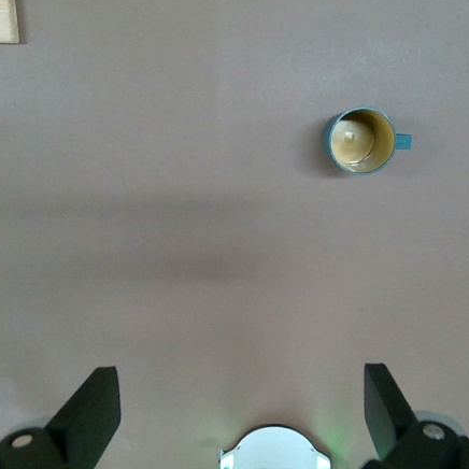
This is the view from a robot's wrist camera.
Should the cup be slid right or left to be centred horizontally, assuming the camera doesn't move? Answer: left
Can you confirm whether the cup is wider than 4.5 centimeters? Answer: Yes.
